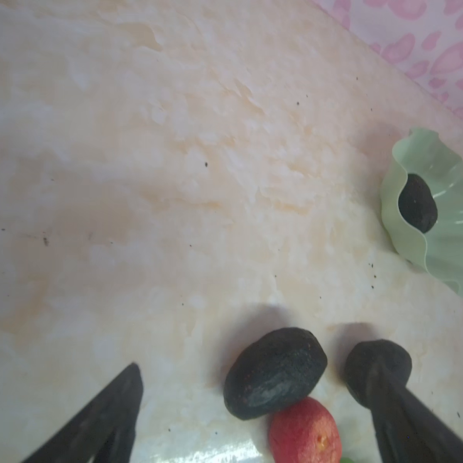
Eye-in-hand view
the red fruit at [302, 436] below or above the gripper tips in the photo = below
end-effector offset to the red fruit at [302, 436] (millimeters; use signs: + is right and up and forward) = [+39, -136, +51]
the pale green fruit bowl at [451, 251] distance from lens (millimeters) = 376
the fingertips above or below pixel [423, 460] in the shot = above
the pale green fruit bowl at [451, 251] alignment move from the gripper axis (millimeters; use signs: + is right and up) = [+291, -106]
